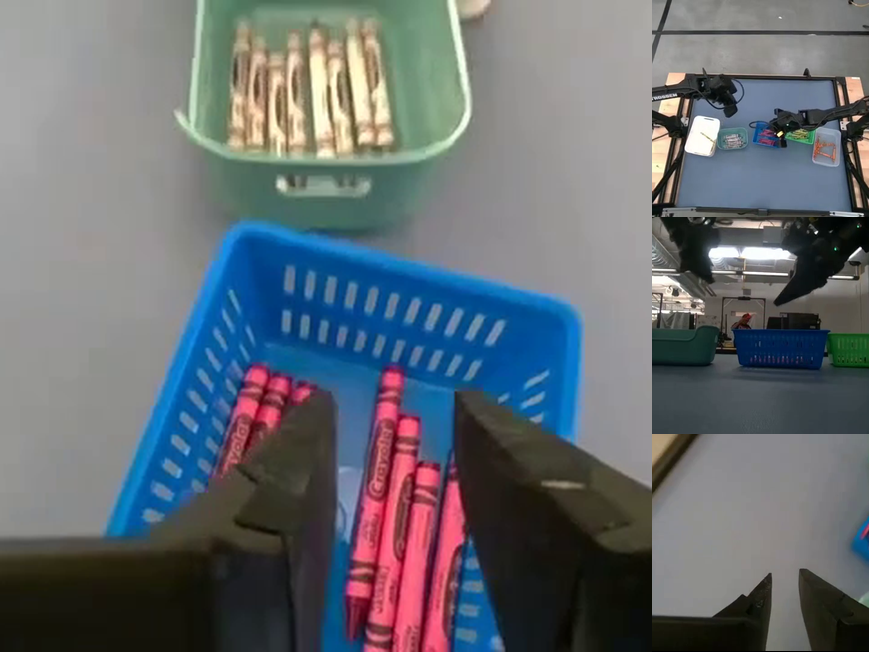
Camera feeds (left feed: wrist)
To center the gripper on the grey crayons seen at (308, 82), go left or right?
Left
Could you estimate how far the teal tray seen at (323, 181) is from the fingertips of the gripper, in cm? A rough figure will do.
12 cm
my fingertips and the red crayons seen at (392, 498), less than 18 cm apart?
Yes
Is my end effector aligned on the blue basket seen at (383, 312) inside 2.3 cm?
Yes
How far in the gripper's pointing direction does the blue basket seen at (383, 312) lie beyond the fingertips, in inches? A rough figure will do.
4 in
